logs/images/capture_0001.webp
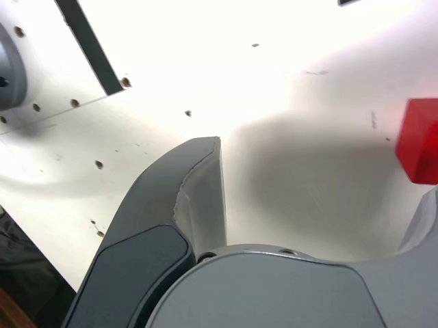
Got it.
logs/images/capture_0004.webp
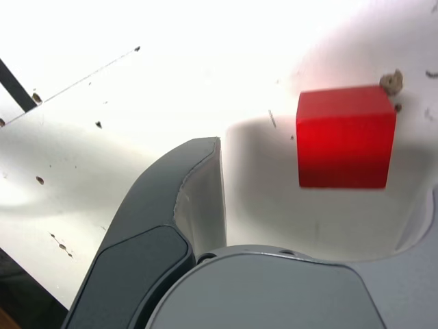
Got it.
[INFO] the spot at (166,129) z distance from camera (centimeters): 19.6
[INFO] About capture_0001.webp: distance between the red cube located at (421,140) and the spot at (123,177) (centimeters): 25.3
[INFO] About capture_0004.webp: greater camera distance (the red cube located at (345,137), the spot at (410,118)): spot at (410,118)
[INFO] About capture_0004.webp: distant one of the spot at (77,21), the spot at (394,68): spot at (77,21)
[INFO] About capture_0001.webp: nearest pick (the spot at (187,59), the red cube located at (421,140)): red cube located at (421,140)
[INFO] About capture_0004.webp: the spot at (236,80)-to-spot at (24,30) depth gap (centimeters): 2.5
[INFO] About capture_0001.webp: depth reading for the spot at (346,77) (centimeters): 17.3
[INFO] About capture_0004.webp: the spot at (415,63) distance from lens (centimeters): 12.9
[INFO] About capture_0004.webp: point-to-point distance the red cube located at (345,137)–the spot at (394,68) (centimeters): 5.4
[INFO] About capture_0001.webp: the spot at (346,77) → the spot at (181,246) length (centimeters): 15.9
